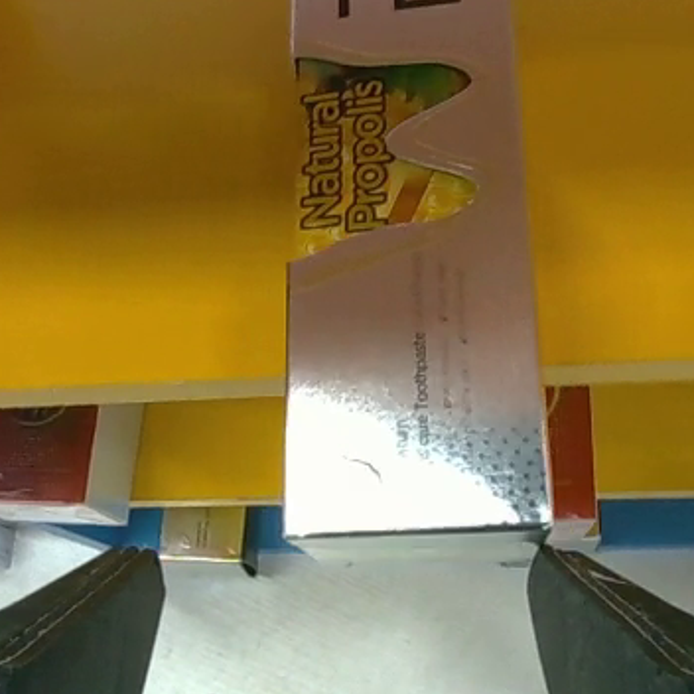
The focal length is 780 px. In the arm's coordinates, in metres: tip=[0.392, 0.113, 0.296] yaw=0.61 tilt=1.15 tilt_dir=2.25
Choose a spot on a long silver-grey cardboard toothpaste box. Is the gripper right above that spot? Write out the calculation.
Long silver-grey cardboard toothpaste box: pixel (416, 409)
Spot straight below the gripper: (329, 554)
Error right in the picture ≈ 0.018 m
Error up in the picture ≈ 0.023 m
Picture right, in the arm's axes = (cos(yaw), sin(yaw)) = (cos(0.61), sin(0.61)) = (0.820, 0.573)
Picture up, in the arm's axes = (-sin(yaw), cos(yaw)) = (-0.573, 0.820)
Move = error right × picture right + error up × picture up = 0.018 × (0.820, 0.573) + 0.023 × (-0.573, 0.820) = (0.002, 0.029) m
New position = tip + move = (0.392, 0.113) + (0.002, 0.029) = (0.394, 0.142) m
Length of the move = √(0.002² + 0.029²) = 0.029 m
Lined up (within 0.02 m)? 0.029 ≥ 0.02, so no
